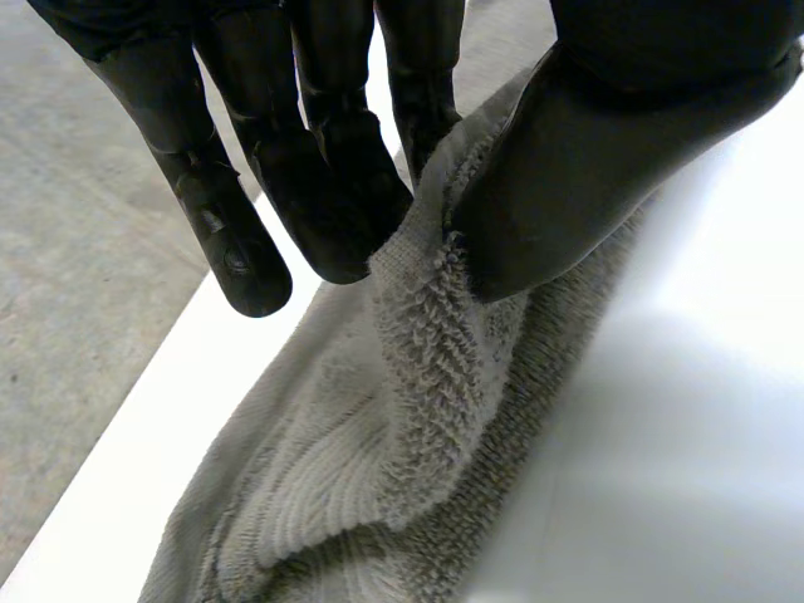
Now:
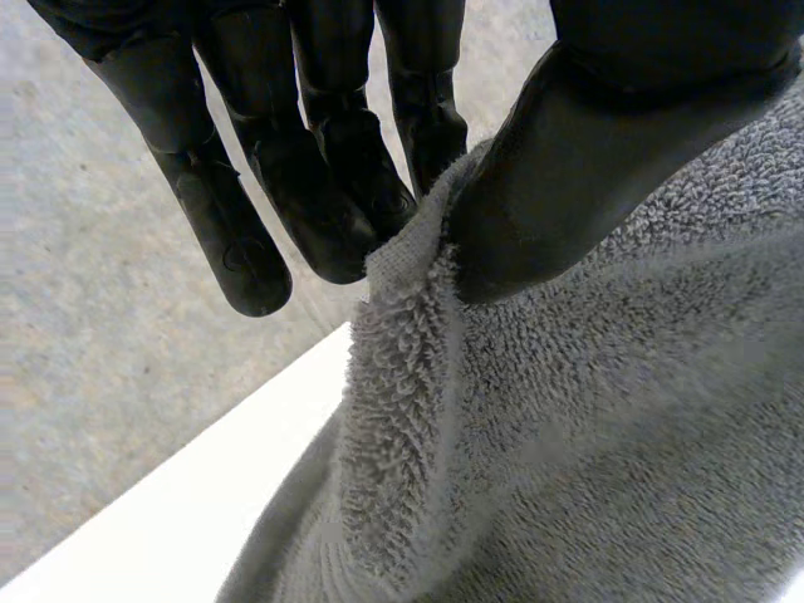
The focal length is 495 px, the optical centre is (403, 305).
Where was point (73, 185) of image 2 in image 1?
out of view
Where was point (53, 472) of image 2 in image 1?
out of view
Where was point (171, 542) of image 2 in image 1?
[111, 526]
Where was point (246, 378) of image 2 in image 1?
[137, 347]
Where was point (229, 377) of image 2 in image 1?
[116, 352]
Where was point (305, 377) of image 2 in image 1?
[197, 320]
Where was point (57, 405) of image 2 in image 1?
out of view
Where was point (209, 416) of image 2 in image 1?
[112, 399]
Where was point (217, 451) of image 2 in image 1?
[132, 426]
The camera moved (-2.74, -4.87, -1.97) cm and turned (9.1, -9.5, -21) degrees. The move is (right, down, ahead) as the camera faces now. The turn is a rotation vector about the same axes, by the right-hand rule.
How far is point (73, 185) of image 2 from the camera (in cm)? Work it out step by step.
Same point in image 1: out of view, so can't triangulate
Depth ~ 51.8 cm
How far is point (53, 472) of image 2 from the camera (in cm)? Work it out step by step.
Same point in image 1: out of view, so can't triangulate
Depth ~ 51.0 cm
